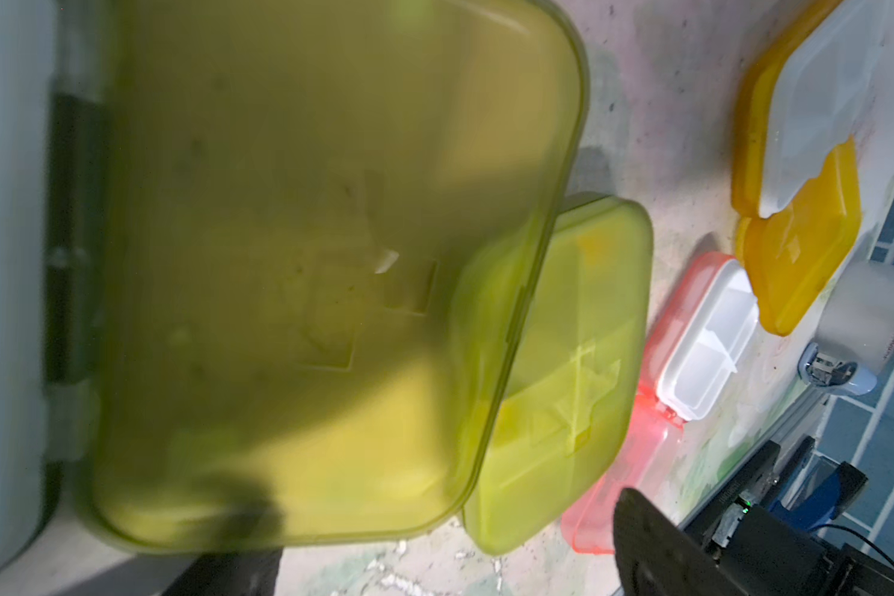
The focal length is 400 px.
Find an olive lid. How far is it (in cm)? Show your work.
Pixel: (321, 130)
Edges: (108, 208), (551, 234)
Size in the image = √((551 − 108)² + (234 − 208)²) = 444 px
Physical size ≈ 8.5 cm
Distance from the camera = focal length × physical size / size in the image = 400 × 8.5 / 444 = 7.7 cm
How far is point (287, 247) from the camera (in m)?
0.077
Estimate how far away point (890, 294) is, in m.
0.347
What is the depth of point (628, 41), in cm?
11.4
